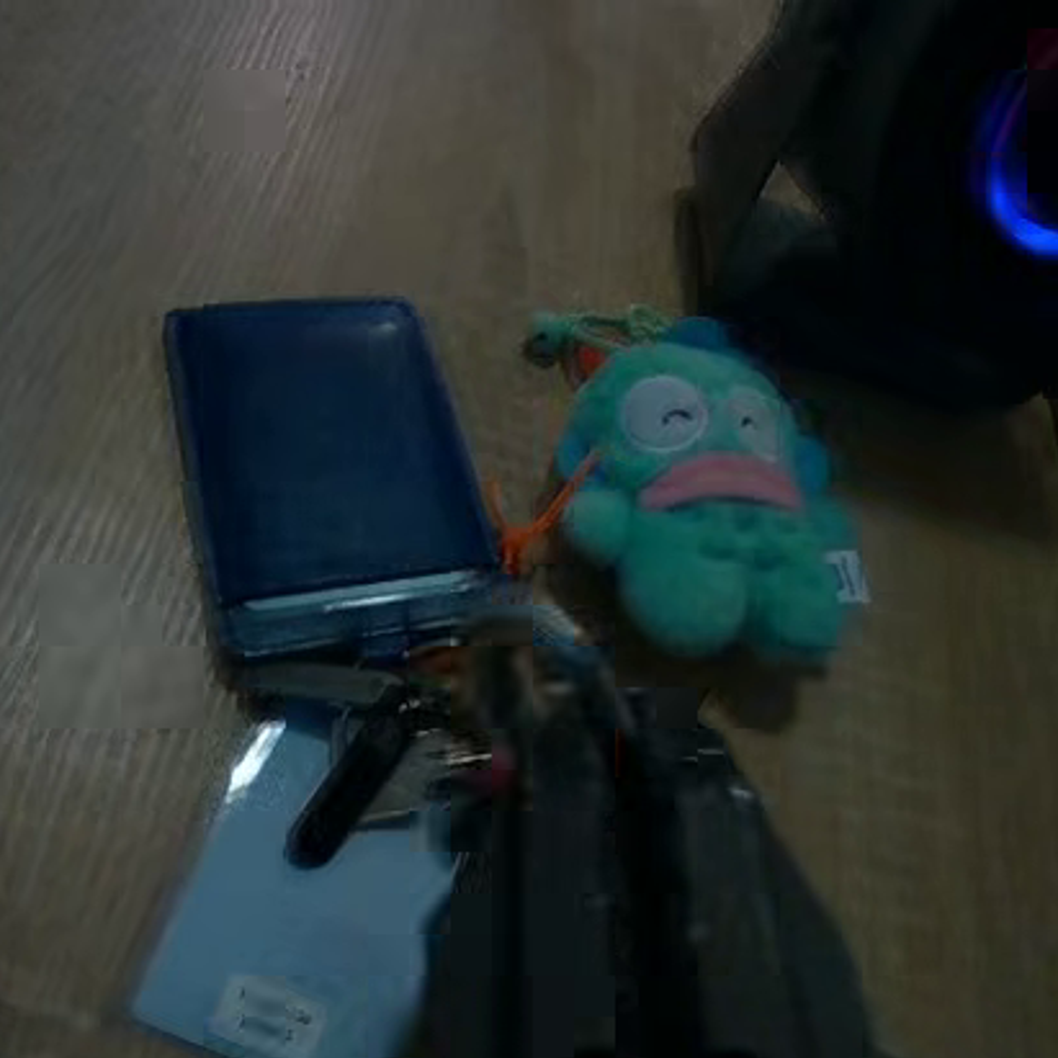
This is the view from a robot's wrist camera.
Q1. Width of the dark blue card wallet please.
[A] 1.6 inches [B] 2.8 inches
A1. [B] 2.8 inches

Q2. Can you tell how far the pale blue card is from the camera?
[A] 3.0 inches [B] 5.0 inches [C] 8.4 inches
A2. [C] 8.4 inches

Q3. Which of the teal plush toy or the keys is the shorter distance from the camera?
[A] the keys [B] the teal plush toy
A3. [A] the keys

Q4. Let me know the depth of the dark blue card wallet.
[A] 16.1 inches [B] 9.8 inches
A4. [B] 9.8 inches

